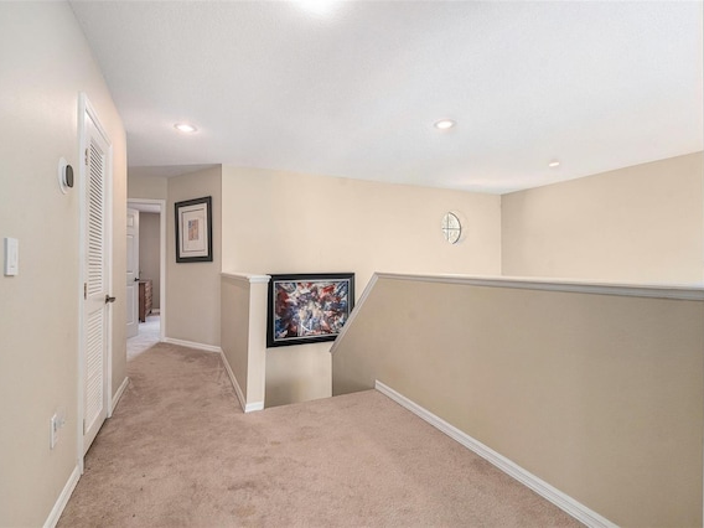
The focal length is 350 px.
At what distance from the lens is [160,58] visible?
2097 mm

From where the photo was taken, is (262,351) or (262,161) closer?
(262,351)

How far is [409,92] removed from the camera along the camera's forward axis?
2.53 metres

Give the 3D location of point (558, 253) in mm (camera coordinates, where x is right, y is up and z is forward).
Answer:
(3051, 156, 5243)

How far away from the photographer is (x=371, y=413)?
8.49 feet

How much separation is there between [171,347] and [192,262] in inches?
45.7

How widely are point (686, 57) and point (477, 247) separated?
4.09m

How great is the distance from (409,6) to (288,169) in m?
3.09

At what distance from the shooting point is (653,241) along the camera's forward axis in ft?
13.7

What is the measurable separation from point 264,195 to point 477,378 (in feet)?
11.4

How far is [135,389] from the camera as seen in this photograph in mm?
3038

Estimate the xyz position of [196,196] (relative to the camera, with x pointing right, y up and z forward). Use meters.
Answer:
(-2.03, 0.88, 4.59)

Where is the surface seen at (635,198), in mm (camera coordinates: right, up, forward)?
(3462, 796, 4338)

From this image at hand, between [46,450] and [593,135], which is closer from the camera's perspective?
[46,450]

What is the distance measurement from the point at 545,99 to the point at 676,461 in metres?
2.40

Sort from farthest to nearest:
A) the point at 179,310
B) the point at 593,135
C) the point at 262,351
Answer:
1. the point at 179,310
2. the point at 593,135
3. the point at 262,351

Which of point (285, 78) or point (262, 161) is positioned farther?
point (262, 161)

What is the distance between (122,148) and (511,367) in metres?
3.26

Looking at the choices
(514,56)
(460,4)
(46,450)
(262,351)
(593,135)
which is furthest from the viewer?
(593,135)

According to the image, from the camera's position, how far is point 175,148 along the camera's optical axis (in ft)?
12.0

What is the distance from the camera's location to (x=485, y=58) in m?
2.10

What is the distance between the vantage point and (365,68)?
2.21m

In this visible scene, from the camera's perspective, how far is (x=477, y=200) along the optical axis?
6.09 meters
